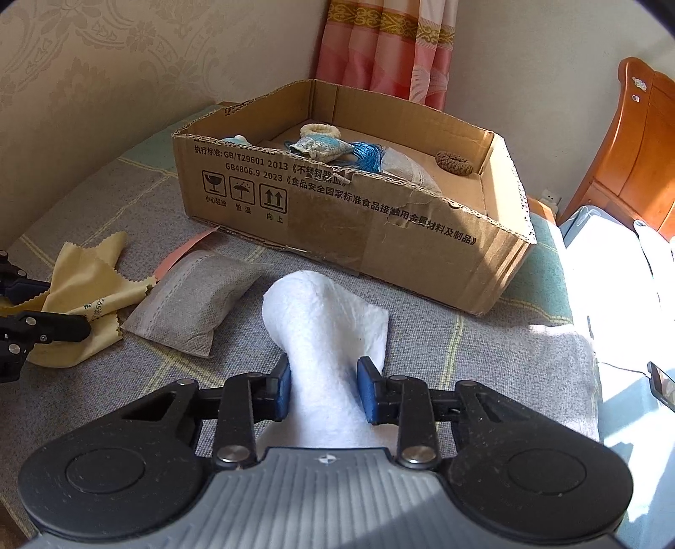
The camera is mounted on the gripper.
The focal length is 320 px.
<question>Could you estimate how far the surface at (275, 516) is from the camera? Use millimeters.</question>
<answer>44 mm</answer>
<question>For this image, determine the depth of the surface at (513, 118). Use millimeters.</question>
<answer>860 mm</answer>
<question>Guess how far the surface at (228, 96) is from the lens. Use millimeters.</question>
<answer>470 mm</answer>
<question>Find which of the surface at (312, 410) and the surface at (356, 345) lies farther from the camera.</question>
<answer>The surface at (356, 345)</answer>
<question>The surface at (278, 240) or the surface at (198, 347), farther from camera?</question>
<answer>The surface at (278, 240)</answer>
